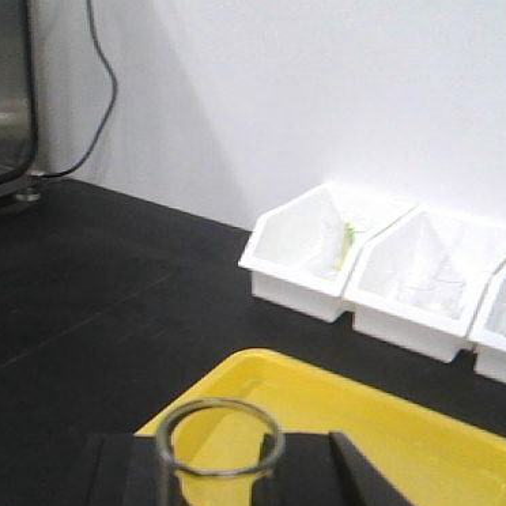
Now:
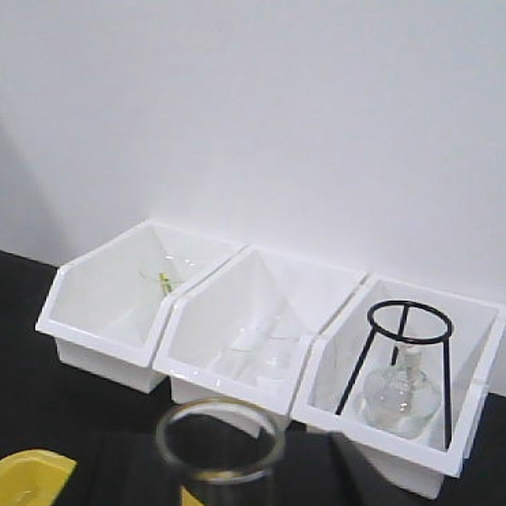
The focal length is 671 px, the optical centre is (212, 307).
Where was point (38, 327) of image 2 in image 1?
[242, 262]
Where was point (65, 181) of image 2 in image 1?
[250, 150]
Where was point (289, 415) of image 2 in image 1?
[467, 336]
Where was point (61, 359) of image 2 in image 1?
[254, 293]
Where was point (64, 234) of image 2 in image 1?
[242, 197]
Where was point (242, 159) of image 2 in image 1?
[419, 131]
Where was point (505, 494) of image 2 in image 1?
out of view
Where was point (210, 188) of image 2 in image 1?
[385, 156]
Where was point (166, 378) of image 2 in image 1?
[348, 310]
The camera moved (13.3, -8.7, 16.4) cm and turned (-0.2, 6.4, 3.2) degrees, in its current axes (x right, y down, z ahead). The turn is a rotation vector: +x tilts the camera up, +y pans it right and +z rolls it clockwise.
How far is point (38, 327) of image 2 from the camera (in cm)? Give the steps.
In image 1: (242, 262)
Lens distortion: small
Without the rotation = (242, 262) rotated by (0.2, -6.4, -3.2) degrees = (164, 260)
Disparity in x = 164 - 38 = 126 px
Pixels from centre = 164 - 212 = -48 px
Depth = (focal length × move right - pixels from centre × move ahead) / disparity = (671 × 13.3 - (-48) × 16.4) / 126 = (8924.3 - (-787.2)) / 126 = 9711.5 / 126 = 77.1 cm
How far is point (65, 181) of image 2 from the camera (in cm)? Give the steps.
In image 1: (250, 150)
Lens distortion: small
Without the rotation = (250, 150) rotated by (0.2, -6.4, -3.2) degrees = (166, 148)
Disparity in x = 166 - 65 = 101 px
Pixels from centre = 166 - 212 = -46 px
Depth = (focal length × move right - pixels from centre × move ahead) / disparity = (671 × 13.3 - (-46) × 16.4) / 101 = (8924.3 - (-754.4)) / 101 = 9678.7 / 101 = 95.8 cm
